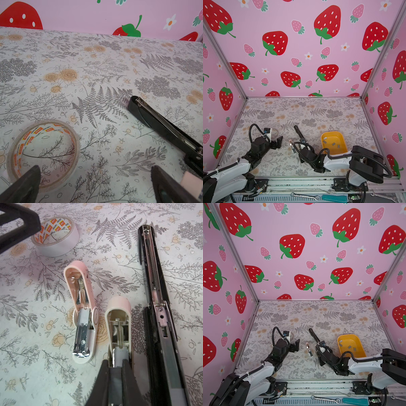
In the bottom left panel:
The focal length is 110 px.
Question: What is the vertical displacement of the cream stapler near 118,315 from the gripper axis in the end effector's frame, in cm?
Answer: up by 3.5

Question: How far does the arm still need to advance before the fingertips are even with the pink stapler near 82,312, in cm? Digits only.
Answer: 6.5

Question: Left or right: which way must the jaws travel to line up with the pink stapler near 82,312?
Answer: left

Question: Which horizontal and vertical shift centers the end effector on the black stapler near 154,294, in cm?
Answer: right by 5.0 and up by 3.1

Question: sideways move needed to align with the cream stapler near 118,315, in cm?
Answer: right by 0.3

